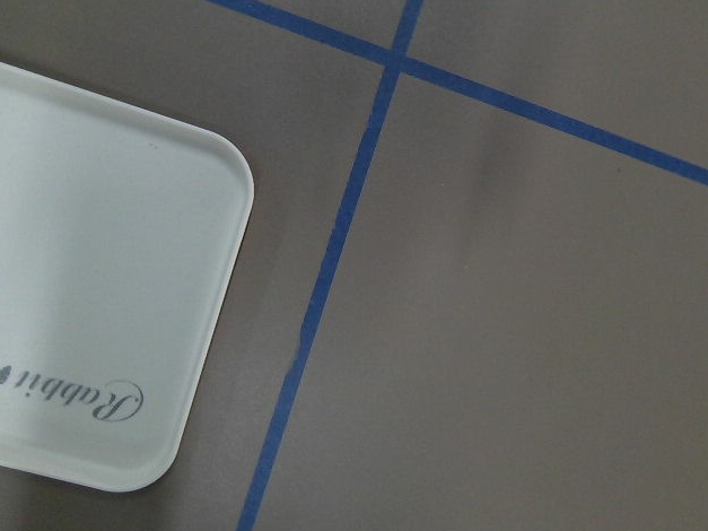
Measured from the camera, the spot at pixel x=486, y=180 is 13.2 inches away.
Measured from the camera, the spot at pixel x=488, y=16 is 12.9 inches away.
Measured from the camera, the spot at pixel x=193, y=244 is 12.4 inches away.
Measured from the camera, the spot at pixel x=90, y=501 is 12.8 inches away.
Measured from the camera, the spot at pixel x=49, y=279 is 12.2 inches away.
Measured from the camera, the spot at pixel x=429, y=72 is 12.8 inches away.
